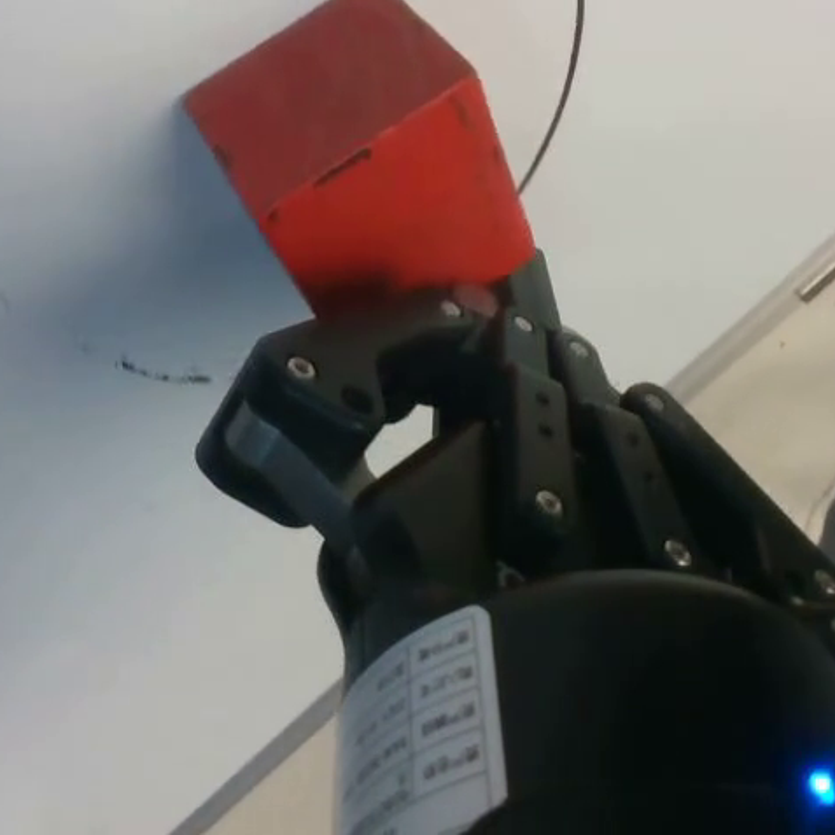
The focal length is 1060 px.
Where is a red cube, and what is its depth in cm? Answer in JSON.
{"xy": [350, 130], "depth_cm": 17.8}
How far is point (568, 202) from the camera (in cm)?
28.7
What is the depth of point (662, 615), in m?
0.112
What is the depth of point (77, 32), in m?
0.203
